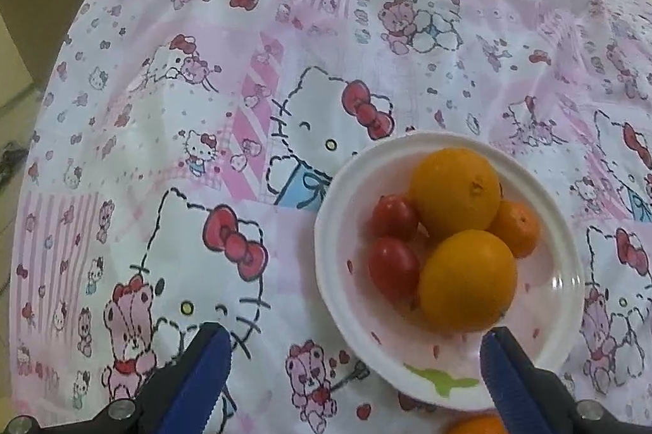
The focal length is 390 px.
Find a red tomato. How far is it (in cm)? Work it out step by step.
Pixel: (392, 263)
Edges: (394, 238), (394, 302)
Size in pixels = 302 - 238 = 64 px
Actual size ≈ 3.9 cm
Depth = focal length × actual size / size in pixels = 390 × 3.9 / 64 = 23.8 cm
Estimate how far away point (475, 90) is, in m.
0.332
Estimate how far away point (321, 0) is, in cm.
34.3
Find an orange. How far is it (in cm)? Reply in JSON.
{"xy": [455, 189], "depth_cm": 23.6}
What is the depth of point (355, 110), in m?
0.299
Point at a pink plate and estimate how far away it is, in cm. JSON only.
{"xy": [434, 369], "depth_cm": 22.5}
